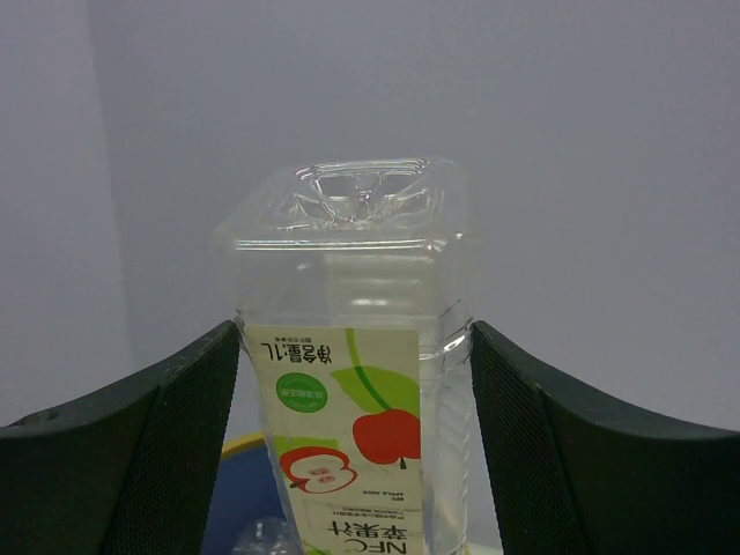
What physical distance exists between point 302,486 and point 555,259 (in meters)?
0.368

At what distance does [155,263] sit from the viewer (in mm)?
543

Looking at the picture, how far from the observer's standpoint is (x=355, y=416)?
0.156 meters

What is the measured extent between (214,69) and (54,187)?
22.2cm

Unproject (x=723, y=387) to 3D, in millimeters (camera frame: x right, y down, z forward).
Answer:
(380, 117, 490)

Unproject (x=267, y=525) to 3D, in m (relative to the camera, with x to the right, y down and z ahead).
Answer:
(-0.106, 0.237, 0.433)

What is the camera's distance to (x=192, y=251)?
52.7cm

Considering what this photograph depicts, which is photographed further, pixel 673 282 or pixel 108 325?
pixel 108 325

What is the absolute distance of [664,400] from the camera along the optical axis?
1.661 feet

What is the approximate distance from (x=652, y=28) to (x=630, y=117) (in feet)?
0.226

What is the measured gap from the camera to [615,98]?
389 mm

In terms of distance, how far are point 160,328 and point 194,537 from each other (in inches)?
20.64

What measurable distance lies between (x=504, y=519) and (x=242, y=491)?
36.6cm

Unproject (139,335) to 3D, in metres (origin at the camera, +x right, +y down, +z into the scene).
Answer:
(-0.317, 0.073, 0.596)

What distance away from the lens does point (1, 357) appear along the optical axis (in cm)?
46.4

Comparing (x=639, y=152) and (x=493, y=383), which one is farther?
(x=639, y=152)

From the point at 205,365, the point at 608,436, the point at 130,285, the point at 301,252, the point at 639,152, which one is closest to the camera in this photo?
the point at 608,436

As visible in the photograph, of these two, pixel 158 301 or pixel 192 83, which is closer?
pixel 192 83

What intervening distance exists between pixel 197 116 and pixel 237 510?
1.300 ft

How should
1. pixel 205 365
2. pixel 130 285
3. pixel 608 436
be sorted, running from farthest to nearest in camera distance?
pixel 130 285 > pixel 205 365 > pixel 608 436

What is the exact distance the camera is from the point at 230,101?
45.7cm

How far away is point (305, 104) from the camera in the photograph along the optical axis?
0.444 m

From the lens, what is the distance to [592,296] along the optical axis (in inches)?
18.52
